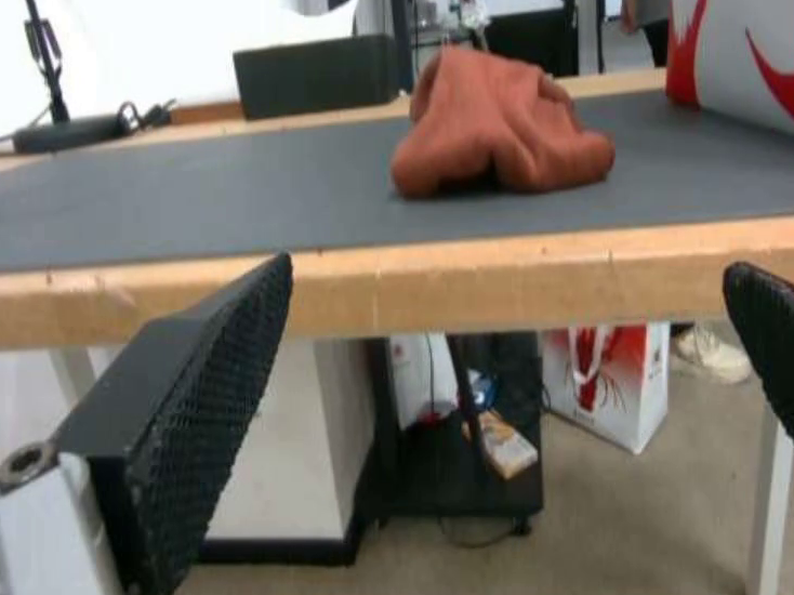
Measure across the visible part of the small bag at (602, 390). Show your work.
Physical size ≈ 33.8 cm
Edges: (543, 393), (668, 387)
Size in the image = √((668 − 543)² + (393 − 387)²) = 125 px
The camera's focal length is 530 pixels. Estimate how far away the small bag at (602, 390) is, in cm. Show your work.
Distance = focal length × physical size / size in the image = 530 × 33.8 / 125 = 143.3 cm
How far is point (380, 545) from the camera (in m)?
1.212
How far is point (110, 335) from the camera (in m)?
0.260
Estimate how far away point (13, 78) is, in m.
0.983
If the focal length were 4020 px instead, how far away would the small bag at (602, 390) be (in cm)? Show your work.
Distance = focal length × physical size / size in the image = 4020 × 33.8 / 125 = 1087.0 cm
